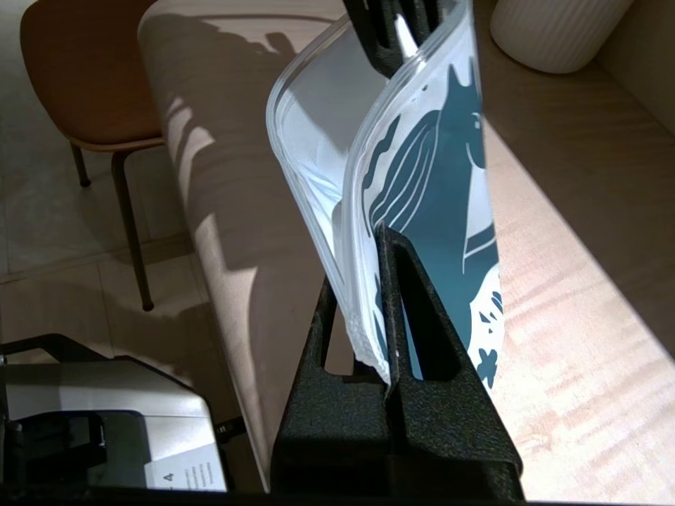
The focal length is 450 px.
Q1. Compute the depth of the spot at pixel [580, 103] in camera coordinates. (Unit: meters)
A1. 0.358m

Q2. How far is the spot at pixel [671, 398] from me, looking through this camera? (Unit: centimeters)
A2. 22.8cm

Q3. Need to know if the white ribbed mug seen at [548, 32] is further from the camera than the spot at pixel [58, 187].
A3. no

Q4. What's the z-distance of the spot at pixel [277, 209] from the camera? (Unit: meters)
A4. 0.255m

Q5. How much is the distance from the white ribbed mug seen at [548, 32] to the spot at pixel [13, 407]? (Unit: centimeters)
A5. 79.7cm

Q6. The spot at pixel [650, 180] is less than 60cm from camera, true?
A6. yes

